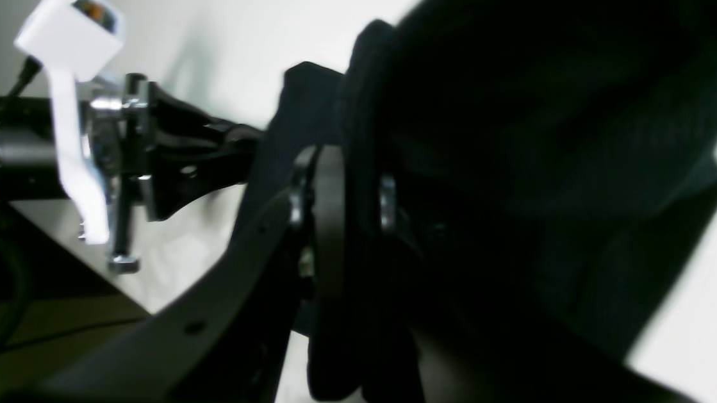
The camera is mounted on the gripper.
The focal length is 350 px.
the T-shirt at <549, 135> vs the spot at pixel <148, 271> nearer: The T-shirt at <549, 135>
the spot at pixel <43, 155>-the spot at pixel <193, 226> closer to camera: The spot at pixel <43, 155>
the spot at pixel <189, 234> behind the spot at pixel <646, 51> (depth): 12.4 cm
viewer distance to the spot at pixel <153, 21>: 35.1 cm
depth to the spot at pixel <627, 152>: 20.0 cm
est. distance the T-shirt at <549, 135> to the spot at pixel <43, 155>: 31.6 cm
